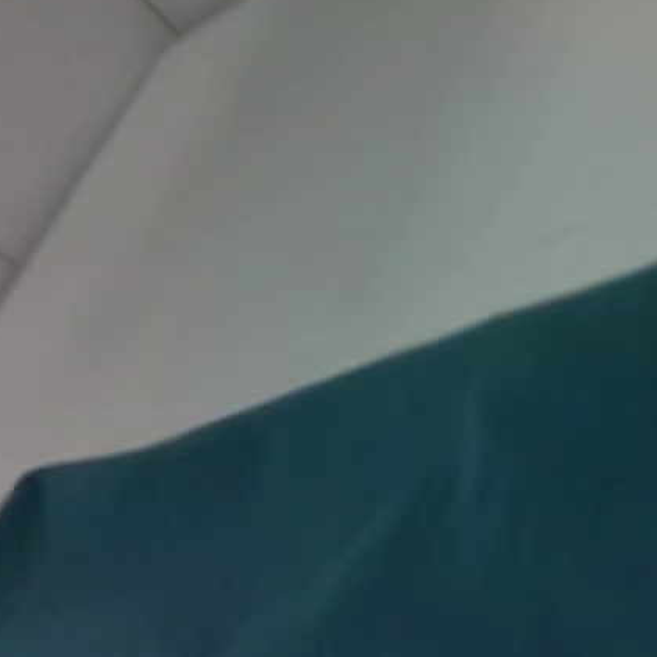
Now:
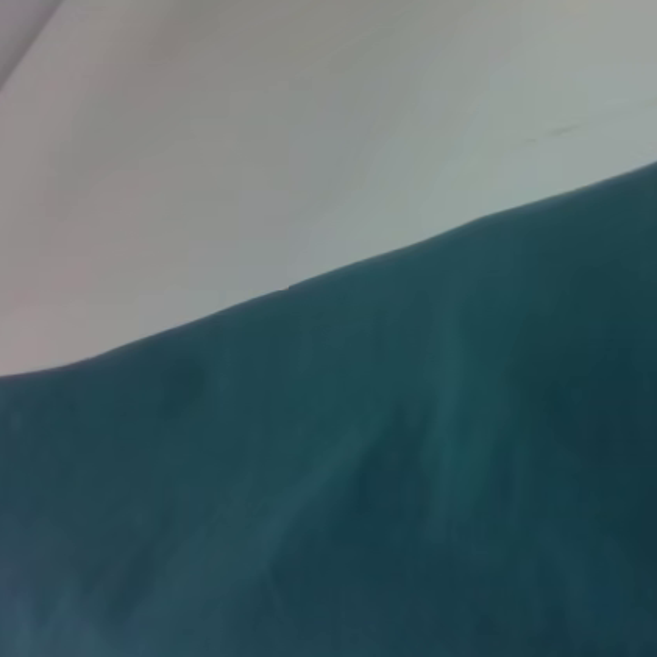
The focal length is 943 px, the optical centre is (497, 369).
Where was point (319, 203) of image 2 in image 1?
[364, 301]
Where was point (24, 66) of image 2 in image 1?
[99, 168]
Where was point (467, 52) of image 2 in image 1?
[491, 161]
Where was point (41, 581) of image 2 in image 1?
[133, 646]
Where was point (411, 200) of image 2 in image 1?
[443, 298]
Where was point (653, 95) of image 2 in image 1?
[648, 204]
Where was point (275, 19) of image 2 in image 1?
[323, 127]
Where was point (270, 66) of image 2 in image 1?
[320, 172]
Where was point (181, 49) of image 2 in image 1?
[241, 154]
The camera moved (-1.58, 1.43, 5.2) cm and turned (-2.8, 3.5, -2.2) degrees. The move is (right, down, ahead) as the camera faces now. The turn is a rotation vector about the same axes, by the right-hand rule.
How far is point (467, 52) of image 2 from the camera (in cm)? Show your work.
Match in image 1: (491, 161)
Lens distortion: small
Corrected for the turn = (491, 161) rotated by (2.8, -3.5, 2.2) degrees = (442, 110)
Parallax in y = 110 - 52 = 58 px
Pixels from centre = 110 - 369 = -259 px
Depth = (focal length * move down - pixels from centre * move ahead) / parallax = (943 * 1.43 - (-259) * 5.2) / 58 = (1348.49 - (-1346.8)) / 58 = 2695.29 / 58 = 46.5 cm
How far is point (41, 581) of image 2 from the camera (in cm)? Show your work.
Match in image 1: (133, 646)
Lens distortion: small
Corrected for the turn = (133, 646) rotated by (2.8, -3.5, 2.2) degrees = (61, 588)
Parallax in x = 61 - 41 = 20 px
Pixels from centre = 61 - 497 = -436 px
Depth = (focal length * move right - pixels from centre * move ahead) / parallax = (943 * (-1.58) - (-436) * 5.2) / 20 = (-1489.94 - (-2267.2)) / 20 = 777.26 / 20 = 38.9 cm
